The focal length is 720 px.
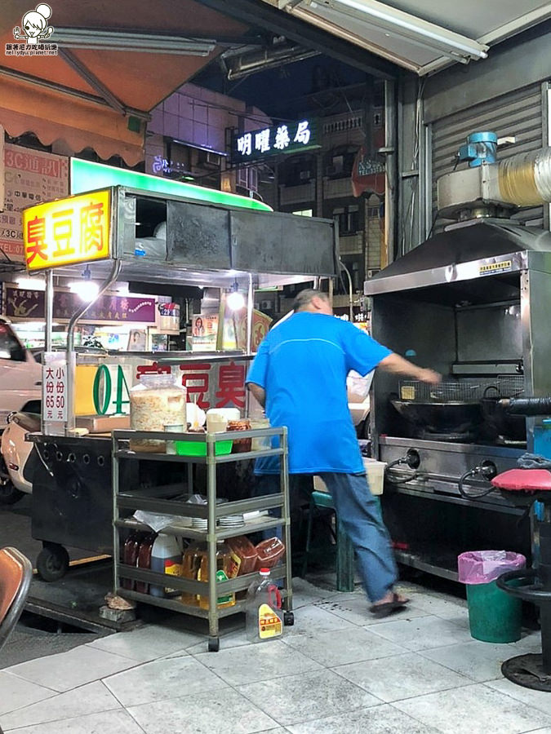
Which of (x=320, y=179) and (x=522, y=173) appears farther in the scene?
(x=320, y=179)

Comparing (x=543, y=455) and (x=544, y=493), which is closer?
(x=544, y=493)

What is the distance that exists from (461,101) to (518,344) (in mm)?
1915

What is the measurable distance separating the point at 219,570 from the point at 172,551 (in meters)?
0.32

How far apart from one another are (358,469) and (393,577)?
25.0 inches

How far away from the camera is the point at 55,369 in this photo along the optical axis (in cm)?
470

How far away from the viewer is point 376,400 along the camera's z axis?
16.5 feet

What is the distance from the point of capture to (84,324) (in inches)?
490

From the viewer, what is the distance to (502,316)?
500cm

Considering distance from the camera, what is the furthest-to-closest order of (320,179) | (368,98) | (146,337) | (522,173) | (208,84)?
(320,179) → (208,84) → (146,337) → (368,98) → (522,173)

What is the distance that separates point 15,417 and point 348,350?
5.19 meters

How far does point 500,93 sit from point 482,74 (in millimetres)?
251

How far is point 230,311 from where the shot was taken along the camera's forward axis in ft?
19.7

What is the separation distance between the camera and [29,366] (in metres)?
9.62

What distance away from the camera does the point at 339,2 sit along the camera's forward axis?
4.37 metres

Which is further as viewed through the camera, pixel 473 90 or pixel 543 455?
pixel 473 90

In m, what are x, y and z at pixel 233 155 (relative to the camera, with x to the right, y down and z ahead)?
(-0.97, -4.85, 16.48)

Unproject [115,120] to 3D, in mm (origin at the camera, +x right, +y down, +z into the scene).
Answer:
(-1948, -3006, 8773)

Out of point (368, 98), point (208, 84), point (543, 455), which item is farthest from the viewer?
point (208, 84)

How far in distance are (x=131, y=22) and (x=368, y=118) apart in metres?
4.84

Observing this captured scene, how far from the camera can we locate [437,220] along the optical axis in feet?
18.4

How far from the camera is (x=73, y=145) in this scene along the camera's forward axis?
332 inches

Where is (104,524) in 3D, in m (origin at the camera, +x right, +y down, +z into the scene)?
(-1.05, 0.97, 4.44)
